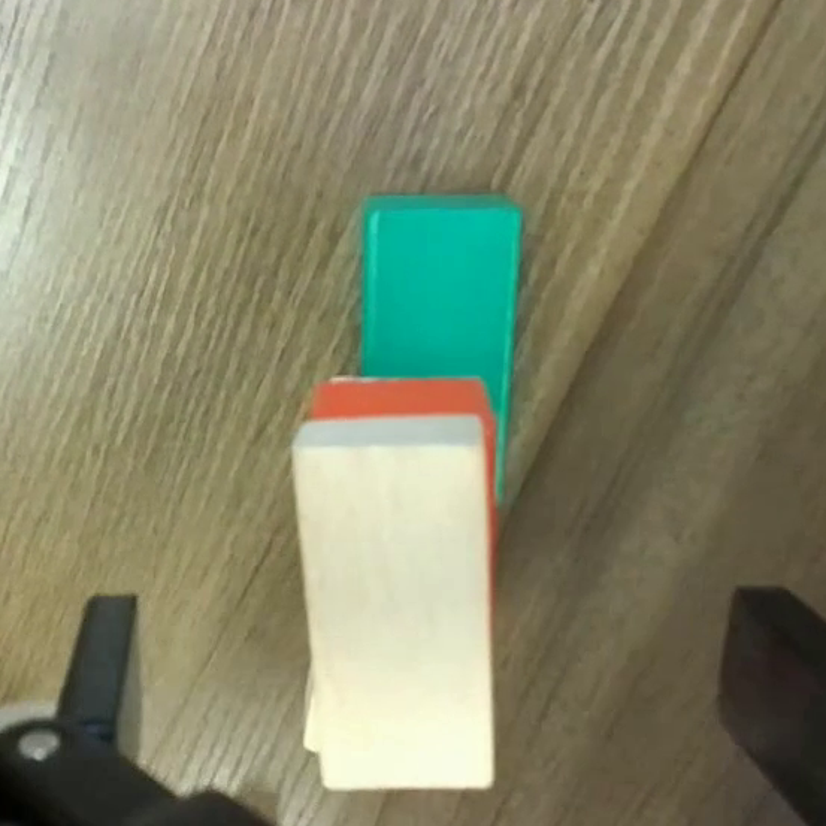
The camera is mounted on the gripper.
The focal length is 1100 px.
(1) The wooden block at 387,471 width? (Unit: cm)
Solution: ~3.0 cm.
